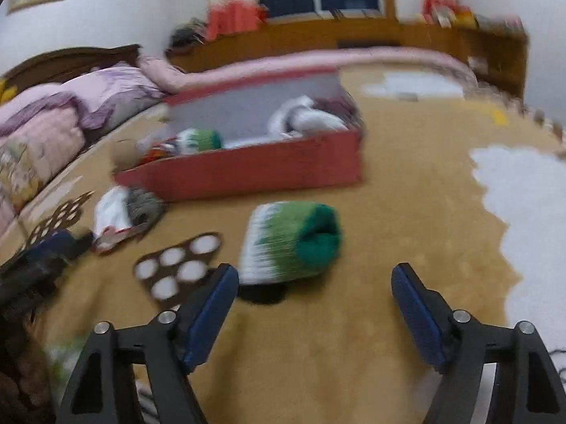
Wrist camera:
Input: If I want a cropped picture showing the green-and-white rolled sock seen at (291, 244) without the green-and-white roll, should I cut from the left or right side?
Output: left
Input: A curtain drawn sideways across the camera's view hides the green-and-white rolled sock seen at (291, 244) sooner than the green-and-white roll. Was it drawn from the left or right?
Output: right
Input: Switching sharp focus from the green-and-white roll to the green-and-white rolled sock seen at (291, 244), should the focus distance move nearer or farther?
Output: nearer
